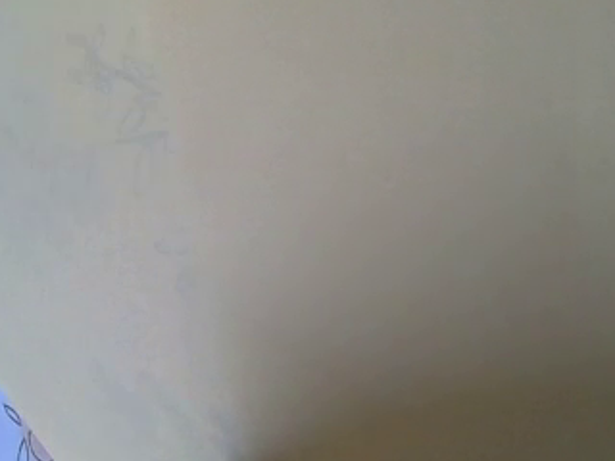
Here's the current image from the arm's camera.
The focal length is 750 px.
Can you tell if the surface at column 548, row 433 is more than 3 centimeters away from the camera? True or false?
true
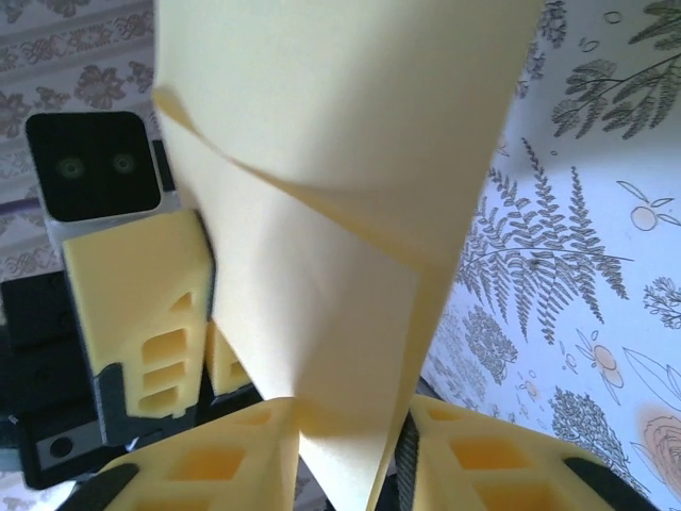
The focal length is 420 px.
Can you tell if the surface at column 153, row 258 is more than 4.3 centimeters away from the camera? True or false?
true
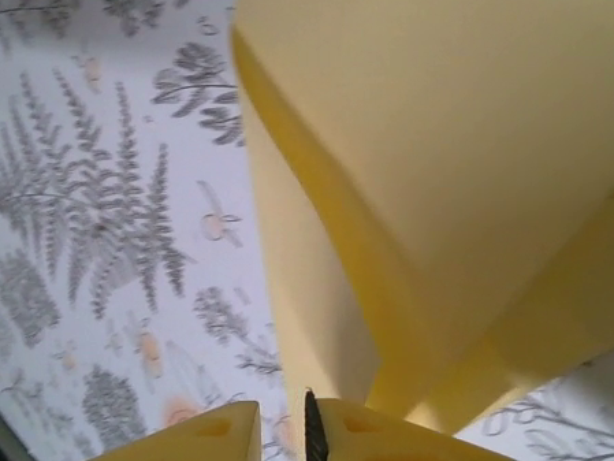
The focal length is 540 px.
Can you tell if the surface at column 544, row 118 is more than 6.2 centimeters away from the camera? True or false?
true
